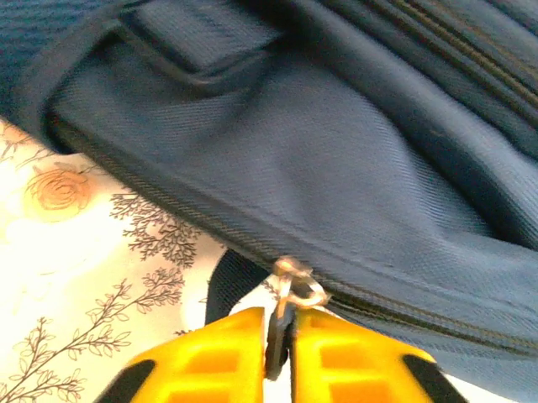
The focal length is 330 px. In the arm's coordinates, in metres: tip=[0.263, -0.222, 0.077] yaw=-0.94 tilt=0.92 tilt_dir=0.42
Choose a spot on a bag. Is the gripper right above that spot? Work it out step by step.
Bag: pixel (336, 151)
Where the gripper would land: (278, 321)
Gap right in the image ≈ 0.005 m
Gap up in the image ≈ 0.034 m
Image right, in the arm's axes = (cos(yaw), sin(yaw)) = (cos(-0.94), sin(-0.94)) = (0.590, -0.808)
Image up, in the arm's axes = (-sin(yaw), cos(yaw)) = (0.808, 0.590)
Move = gap right × image right + gap up × image up = 0.005 × (0.590, -0.808) + 0.034 × (0.808, 0.590) = (0.030, 0.016) m
New position = tip + move = (0.263, -0.222) + (0.030, 0.016) = (0.293, -0.206) m
Length of the move = √(0.030² + 0.016²) = 0.034 m
Lined up (within 0.02 m)? 0.034 ≥ 0.02, so no
